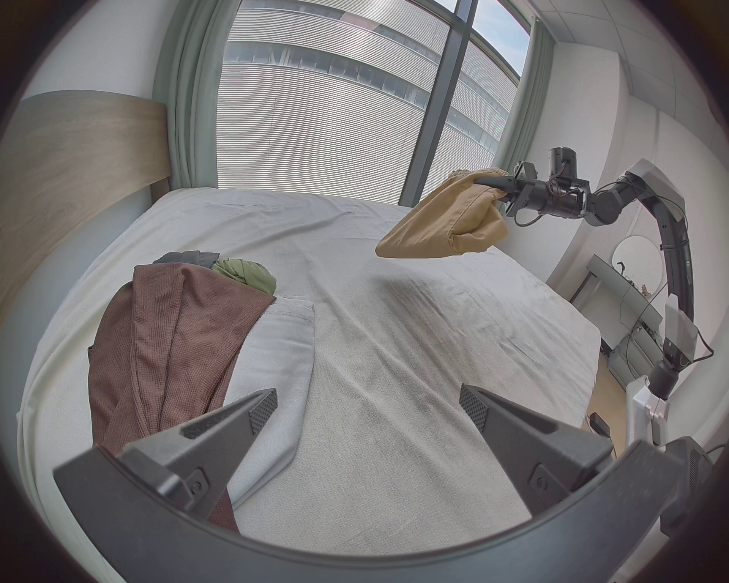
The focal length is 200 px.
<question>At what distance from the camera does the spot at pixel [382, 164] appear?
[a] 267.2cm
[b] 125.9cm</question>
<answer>[b] 125.9cm</answer>
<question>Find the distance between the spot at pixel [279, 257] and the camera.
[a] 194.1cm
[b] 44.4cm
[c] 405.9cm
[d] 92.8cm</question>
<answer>[b] 44.4cm</answer>
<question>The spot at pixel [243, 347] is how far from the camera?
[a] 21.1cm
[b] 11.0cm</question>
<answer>[a] 21.1cm</answer>
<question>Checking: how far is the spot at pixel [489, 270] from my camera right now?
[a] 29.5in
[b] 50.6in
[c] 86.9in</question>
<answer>[a] 29.5in</answer>
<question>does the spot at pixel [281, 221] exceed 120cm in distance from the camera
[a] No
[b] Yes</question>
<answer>[a] No</answer>
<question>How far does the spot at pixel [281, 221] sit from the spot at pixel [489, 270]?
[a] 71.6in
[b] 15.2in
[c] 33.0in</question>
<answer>[c] 33.0in</answer>
